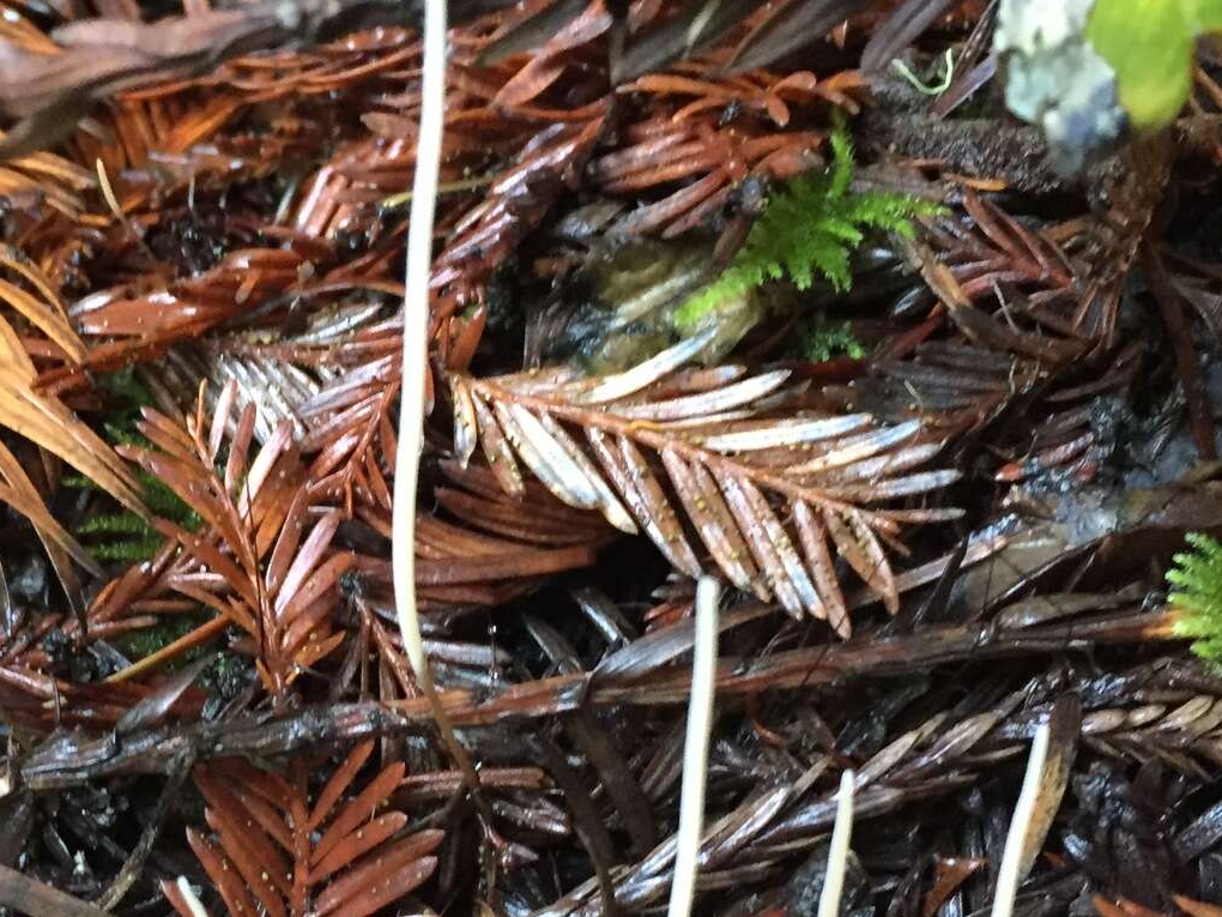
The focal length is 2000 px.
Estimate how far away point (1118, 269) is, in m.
0.17
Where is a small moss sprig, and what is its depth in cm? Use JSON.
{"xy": [808, 234], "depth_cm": 17.2}
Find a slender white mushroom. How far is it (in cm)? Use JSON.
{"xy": [422, 320], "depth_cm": 13.7}
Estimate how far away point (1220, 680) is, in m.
0.16
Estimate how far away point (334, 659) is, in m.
0.17
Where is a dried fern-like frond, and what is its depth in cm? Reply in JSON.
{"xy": [714, 470], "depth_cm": 16.5}
